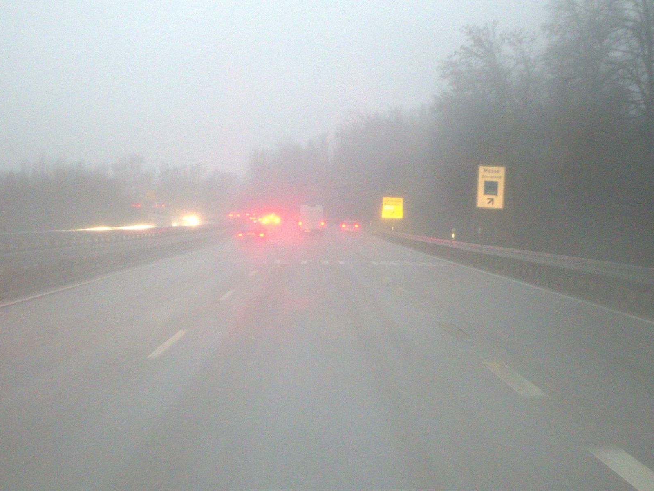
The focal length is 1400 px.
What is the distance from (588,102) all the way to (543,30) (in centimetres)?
369

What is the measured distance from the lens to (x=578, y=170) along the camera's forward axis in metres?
61.2

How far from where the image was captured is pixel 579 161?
61101 millimetres

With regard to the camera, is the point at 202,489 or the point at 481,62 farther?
the point at 481,62

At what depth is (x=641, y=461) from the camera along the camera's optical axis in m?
8.98

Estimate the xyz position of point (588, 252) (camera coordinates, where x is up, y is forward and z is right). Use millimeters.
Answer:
(-291, 61175, 11434)

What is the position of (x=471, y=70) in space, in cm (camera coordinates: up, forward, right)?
(761, 6146, 632)

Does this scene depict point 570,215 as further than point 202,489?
Yes

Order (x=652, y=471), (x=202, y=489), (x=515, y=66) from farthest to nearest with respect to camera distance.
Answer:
(x=515, y=66) > (x=652, y=471) > (x=202, y=489)

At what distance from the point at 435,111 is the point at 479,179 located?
355cm

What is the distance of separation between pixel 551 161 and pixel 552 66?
162 inches

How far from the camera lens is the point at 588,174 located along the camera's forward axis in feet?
200

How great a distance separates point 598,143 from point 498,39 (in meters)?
6.23

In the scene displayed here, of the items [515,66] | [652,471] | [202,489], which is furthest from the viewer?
[515,66]

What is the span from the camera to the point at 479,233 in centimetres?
6188

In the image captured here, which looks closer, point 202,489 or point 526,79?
point 202,489

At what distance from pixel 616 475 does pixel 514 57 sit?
177 ft

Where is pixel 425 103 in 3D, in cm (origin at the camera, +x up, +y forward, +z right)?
(620, 6171, 433)

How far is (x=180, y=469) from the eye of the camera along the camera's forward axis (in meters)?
8.42

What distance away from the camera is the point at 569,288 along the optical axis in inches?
2410

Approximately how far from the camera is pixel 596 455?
361 inches

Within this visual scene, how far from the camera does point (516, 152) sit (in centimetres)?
6158

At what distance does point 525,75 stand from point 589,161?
15.2 feet
